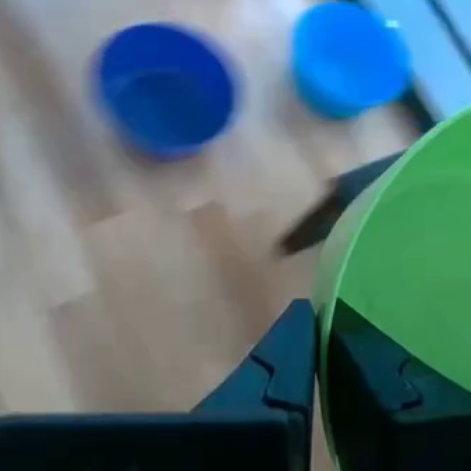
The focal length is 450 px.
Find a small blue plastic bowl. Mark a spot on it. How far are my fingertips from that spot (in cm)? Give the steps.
Where the fingertips would meet: at (320, 315), depth ≈ 10.9 cm
Small blue plastic bowl: at (165, 87), depth ≈ 41.2 cm
Forward = object depth − fingertip depth = 41.2 − 10.9 = 30.3 cm
Right of the fingertips ≈ -11.3 cm
Down from the fingertips ≈ -15.8 cm
Straight-line distance = √(forward² + right² + down²) = √(30.3² + (-11.3)² + (-15.8)²) = 36.0 cm
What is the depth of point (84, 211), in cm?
36.3
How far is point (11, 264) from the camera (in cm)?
33.3
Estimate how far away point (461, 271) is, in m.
0.14
